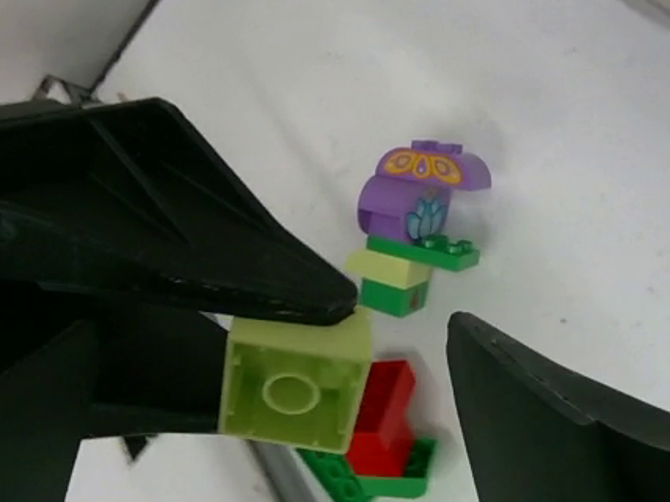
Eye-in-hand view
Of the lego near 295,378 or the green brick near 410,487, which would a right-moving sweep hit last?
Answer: The green brick.
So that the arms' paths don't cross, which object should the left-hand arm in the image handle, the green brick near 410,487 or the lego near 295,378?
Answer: The lego.
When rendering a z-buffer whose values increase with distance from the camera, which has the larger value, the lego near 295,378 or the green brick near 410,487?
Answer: The green brick.
